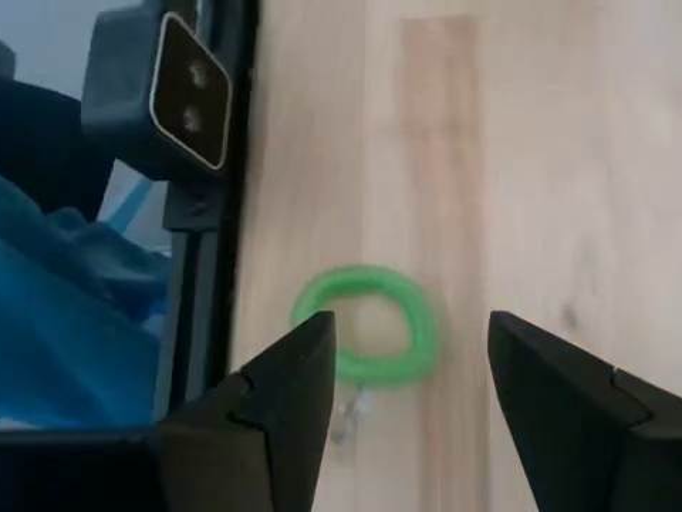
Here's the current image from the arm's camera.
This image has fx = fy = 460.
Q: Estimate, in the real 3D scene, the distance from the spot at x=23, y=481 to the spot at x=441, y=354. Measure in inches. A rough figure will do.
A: 6 inches
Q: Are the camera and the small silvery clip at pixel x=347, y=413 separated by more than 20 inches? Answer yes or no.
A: no
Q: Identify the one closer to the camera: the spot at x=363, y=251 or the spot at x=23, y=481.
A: the spot at x=23, y=481
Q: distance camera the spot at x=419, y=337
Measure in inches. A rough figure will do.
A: 6 inches
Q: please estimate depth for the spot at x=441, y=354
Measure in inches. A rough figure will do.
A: 7 inches
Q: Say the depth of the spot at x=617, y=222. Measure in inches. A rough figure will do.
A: 6 inches
